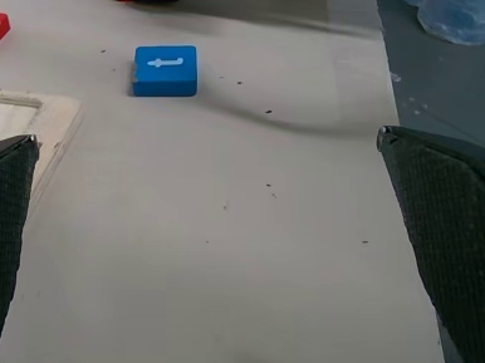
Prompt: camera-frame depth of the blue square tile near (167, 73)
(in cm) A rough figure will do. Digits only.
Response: 24

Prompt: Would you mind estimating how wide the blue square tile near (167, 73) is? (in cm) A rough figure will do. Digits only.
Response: 3

